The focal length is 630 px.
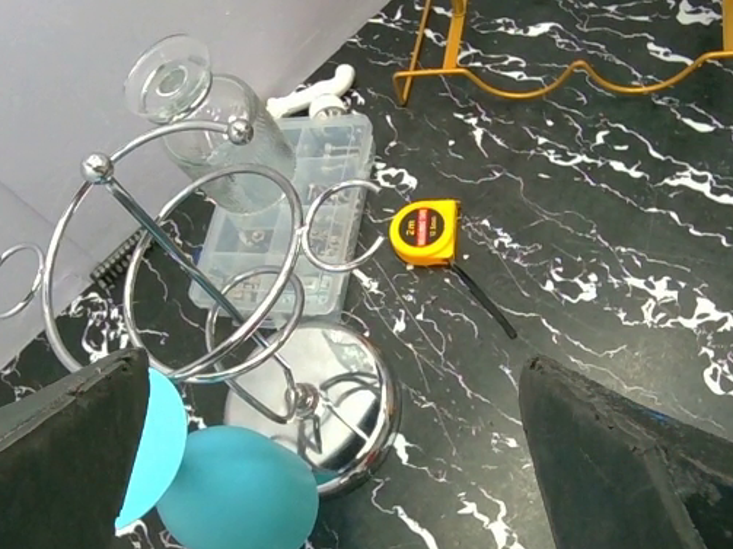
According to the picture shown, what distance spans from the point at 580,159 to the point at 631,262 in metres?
0.110

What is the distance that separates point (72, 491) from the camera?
10.5cm

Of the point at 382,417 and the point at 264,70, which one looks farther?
the point at 264,70

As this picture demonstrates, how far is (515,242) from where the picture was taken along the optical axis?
1.774ft

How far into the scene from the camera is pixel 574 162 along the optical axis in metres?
0.562

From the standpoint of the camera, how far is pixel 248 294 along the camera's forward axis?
54.2cm

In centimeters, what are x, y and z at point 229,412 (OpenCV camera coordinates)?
(-11.4, 11.5, 51.5)

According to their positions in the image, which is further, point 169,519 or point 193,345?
point 193,345

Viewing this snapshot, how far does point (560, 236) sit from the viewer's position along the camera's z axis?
0.533 m

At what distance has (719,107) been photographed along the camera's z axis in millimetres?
552

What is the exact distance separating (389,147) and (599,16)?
9.62 inches

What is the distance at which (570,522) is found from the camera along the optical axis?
0.389 ft

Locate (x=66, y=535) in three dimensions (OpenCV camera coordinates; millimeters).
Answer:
(-51, 45, 104)

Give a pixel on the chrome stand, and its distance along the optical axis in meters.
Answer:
(172, 249), 0.328 meters

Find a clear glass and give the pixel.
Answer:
[201, 109]

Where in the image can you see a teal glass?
(236, 495)

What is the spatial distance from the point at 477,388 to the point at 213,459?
232mm

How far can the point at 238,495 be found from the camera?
0.334 meters

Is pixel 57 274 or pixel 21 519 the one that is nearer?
pixel 21 519

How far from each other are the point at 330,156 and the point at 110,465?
0.494m
